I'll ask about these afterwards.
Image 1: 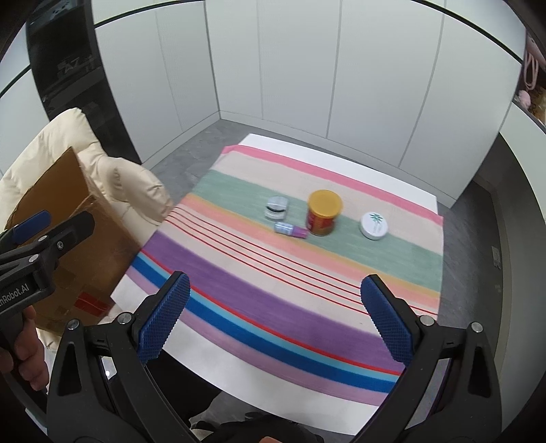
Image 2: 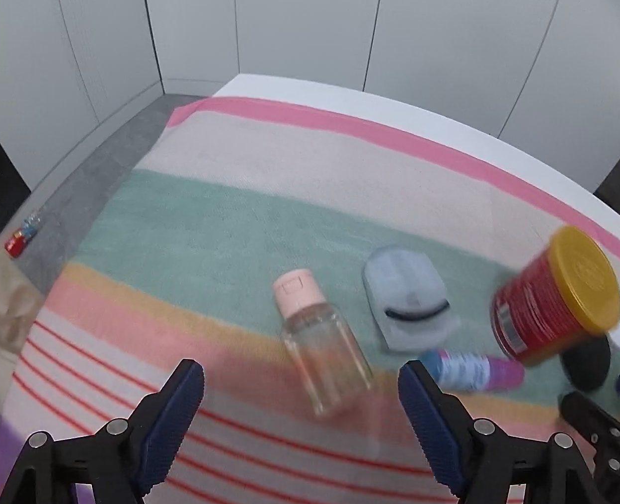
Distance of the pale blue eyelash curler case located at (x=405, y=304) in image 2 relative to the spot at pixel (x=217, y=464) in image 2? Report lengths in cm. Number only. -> 10.9
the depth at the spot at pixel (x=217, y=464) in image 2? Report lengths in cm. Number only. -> 10.1
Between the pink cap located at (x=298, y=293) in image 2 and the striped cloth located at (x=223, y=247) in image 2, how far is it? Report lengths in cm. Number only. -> 5.8
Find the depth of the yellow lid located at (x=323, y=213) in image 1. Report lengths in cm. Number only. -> 32.3
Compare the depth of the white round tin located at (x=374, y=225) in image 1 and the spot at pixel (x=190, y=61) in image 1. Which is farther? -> spot at pixel (x=190, y=61) in image 1
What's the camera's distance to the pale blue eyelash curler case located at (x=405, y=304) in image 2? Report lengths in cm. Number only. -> 13.3
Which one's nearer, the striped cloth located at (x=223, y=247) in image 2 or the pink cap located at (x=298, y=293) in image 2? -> pink cap
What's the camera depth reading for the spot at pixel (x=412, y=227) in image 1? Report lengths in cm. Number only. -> 37.1
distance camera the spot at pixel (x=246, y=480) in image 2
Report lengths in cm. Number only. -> 9.8
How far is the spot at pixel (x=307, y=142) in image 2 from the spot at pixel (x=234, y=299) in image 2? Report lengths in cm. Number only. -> 13.4
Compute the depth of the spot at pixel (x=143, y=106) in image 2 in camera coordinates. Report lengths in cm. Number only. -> 109.4
